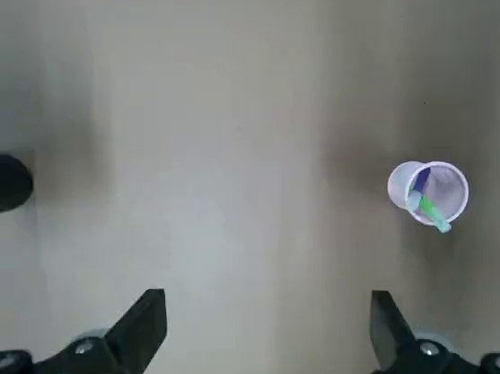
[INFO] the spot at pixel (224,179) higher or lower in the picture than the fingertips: higher
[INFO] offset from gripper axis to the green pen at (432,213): right 20.4 centimeters and down 3.4 centimeters
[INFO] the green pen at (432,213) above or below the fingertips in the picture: above
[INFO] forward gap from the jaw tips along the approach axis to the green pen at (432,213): 33.3 centimeters
